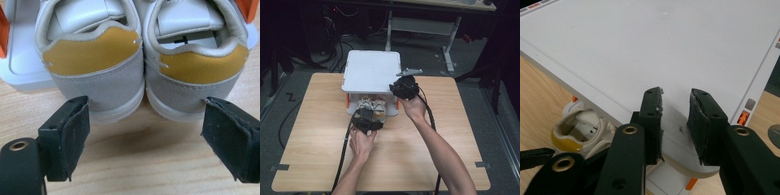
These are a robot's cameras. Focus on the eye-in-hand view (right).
Estimate the distance between the camera and point (715, 164).
It's 75 millimeters away.

Please tell me the depth of point (733, 58) as seen from the camera.
Its depth is about 145 millimeters.

i need the depth for point (651, 82)
I'd say 125 millimeters.

Along the viewing direction, how far away is point (768, 75)?
Point (768, 75) sits about 131 millimeters away.

Guess how far point (778, 46) is from the lens.
Approximately 153 millimeters.

How far away from the viewer does point (546, 47) sit?
Estimated at 160 millimeters.

